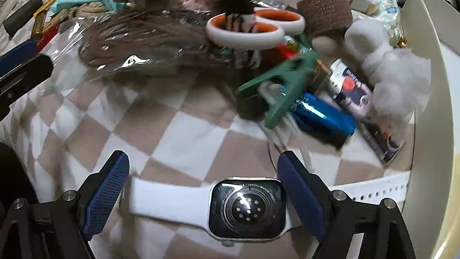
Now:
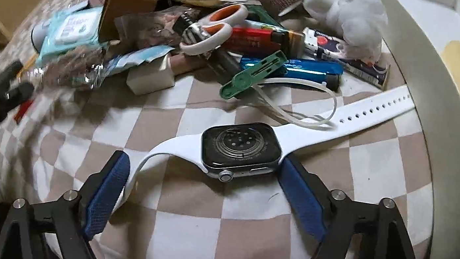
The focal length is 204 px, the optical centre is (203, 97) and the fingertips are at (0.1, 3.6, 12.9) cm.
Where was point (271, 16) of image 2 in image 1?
[305, 33]
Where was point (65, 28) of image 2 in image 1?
out of view
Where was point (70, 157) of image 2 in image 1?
[65, 123]
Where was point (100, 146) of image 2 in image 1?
[97, 126]
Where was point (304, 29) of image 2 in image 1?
[335, 60]
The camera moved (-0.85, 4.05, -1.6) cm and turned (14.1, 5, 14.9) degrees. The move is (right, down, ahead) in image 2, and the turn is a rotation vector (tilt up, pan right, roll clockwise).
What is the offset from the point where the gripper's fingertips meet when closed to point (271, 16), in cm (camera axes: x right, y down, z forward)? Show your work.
Same point in image 1: (305, 33)
Lens distortion: large, but it has little effect on this depth
Without the rotation = (305, 33) rotated by (-14.1, -5, -14.9) degrees = (267, 67)
Disparity in y = 67 - 16 = 51 px
Pixels from centre = 67 - 97 = -30 px
Depth = (focal length * move down - pixels from centre * move ahead) / disparity = (204 * 4.05 - (-30) * (-1.6)) / 51 = (826.2 - 48) / 51 = 778.2 / 51 = 15.3 cm
Right of the camera: about 5.6 cm
Down from the camera: about -6.7 cm
From the fingertips = (right, down, depth) - fingertips = (5.6, -6.7, 15.3) - (0.1, 3.6, 12.9) = (5.5, -10.3, 2.4) cm
Would closing now pinch that exact spot? no
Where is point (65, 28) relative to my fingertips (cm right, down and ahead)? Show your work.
Same point in image 1: out of view, so can't triangulate
Estimated depth: about 23.4 cm
Right of the camera: about -20.1 cm
Down from the camera: about -10.1 cm
From the fingertips = (right, down, depth) - fingertips = (-20.1, -10.1, 23.4) - (0.1, 3.6, 12.9) = (-20.2, -13.7, 10.5) cm
Would closing now pinch that exact spot? no
